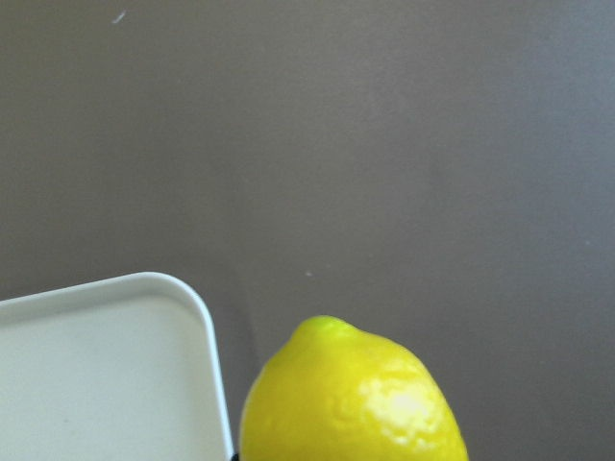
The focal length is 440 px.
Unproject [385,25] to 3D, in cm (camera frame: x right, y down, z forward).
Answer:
(4.4, -11.7, 25.5)

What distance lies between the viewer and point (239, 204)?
0.239 meters

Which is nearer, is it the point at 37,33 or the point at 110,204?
the point at 110,204

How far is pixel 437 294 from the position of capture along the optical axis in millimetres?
221

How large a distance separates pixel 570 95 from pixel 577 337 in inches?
4.98

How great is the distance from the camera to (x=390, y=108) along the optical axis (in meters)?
0.244

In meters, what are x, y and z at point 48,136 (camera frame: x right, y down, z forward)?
(-0.151, -0.053, 0.257)

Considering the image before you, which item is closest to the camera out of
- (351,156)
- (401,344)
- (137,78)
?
(401,344)

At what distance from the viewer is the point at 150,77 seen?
0.260 m

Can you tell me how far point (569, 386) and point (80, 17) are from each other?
339 mm

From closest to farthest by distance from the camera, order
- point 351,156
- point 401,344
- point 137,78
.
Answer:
1. point 401,344
2. point 351,156
3. point 137,78

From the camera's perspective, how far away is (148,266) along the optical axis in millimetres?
235

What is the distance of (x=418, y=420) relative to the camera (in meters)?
0.119

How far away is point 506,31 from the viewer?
0.813ft

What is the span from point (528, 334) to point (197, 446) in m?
0.168

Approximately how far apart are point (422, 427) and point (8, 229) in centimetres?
24.2

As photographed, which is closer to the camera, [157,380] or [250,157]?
[157,380]

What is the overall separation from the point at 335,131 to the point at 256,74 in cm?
5.8

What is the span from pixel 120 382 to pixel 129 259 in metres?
0.062

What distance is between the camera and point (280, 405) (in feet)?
0.412

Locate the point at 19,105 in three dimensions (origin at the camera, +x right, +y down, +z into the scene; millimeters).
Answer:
(-172, -74, 263)

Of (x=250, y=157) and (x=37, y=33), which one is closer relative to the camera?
(x=250, y=157)

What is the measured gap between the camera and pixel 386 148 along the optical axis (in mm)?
239
